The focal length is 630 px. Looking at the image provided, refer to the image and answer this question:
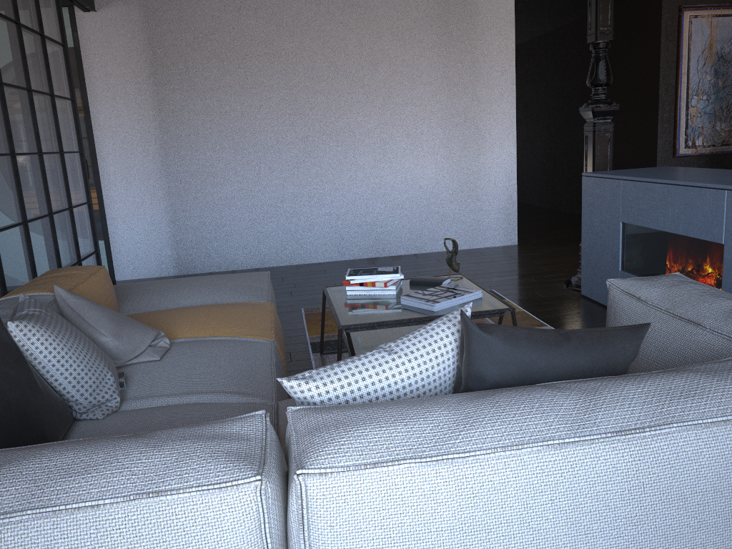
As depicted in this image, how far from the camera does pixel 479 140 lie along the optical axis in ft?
20.3

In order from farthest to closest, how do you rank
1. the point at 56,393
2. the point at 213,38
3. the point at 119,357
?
the point at 213,38, the point at 119,357, the point at 56,393

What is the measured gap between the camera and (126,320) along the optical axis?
7.57 feet

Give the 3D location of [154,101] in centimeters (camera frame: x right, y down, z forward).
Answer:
(-190, -159, 568)

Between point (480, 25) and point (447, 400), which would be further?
point (480, 25)

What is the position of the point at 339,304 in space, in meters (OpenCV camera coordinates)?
(-0.12, 0.12, 2.95)

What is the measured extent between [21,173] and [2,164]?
247mm

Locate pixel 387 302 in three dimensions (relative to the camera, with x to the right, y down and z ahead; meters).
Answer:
(0.10, 0.11, 2.93)

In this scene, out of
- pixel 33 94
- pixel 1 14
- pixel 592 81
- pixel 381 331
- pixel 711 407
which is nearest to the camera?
pixel 711 407

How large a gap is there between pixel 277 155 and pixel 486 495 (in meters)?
5.23

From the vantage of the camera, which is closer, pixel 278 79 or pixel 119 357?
pixel 119 357

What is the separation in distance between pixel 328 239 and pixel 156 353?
13.0ft

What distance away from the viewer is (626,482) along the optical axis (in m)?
1.07

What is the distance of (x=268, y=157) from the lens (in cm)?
593

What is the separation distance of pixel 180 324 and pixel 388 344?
1610 millimetres

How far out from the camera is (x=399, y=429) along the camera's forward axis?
1.09 meters

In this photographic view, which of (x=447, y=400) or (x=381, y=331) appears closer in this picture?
(x=447, y=400)

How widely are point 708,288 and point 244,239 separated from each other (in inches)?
186

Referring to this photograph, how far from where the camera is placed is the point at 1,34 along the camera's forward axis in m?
3.47

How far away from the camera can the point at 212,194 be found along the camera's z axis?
592cm

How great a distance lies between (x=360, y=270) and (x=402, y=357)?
187 cm

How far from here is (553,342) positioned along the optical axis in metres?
1.36

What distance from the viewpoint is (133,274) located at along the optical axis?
235 inches
